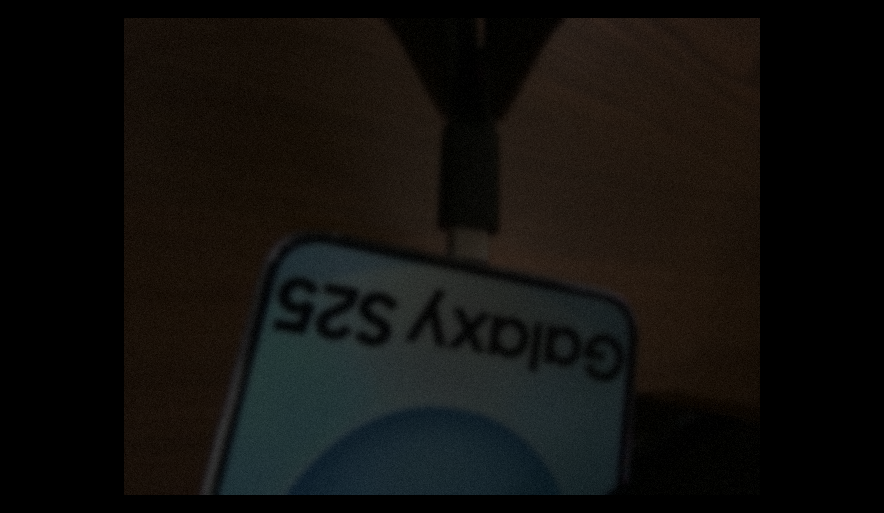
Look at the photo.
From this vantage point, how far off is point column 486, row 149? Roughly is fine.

0.09 metres.

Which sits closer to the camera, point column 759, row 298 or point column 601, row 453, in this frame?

Point column 601, row 453.

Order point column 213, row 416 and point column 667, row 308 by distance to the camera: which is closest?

Point column 213, row 416.

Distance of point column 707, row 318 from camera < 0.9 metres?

Yes.

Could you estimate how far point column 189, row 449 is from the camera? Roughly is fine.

0.31 metres.

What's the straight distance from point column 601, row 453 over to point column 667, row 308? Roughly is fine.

0.49 metres.

